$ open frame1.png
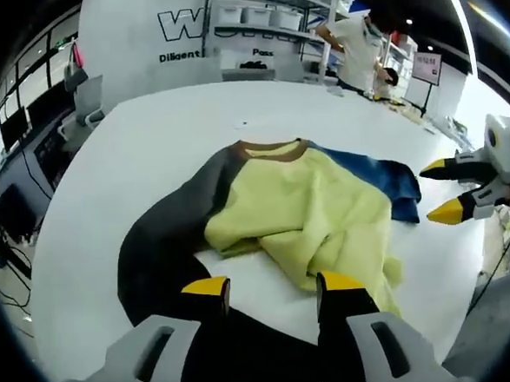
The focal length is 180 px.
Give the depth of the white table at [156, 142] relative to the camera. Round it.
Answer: 35 centimetres
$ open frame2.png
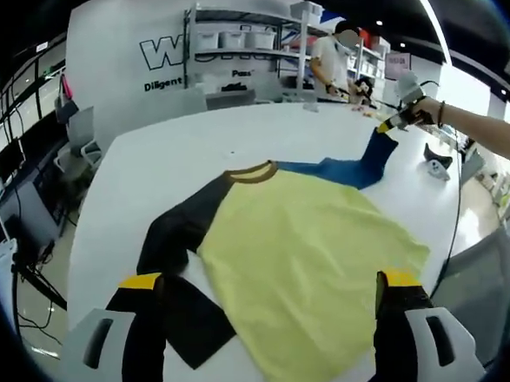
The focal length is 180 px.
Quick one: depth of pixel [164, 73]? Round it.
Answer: 188 centimetres
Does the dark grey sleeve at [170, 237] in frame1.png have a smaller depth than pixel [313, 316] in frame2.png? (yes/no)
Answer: Yes
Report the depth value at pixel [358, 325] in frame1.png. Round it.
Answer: 5 centimetres
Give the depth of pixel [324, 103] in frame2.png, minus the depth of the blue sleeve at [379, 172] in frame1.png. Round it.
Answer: 103 centimetres
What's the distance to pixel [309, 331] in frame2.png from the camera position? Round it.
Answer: 17 centimetres
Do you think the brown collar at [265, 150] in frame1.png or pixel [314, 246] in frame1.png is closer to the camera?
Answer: Pixel [314, 246] in frame1.png
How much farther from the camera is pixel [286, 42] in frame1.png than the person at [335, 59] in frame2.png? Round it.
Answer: 90 centimetres
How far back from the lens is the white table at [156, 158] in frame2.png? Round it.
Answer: 53 centimetres
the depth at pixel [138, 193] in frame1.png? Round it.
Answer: 24 centimetres
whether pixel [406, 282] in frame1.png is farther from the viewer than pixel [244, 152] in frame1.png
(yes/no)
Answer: No
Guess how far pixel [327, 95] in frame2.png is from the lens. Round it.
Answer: 138 centimetres
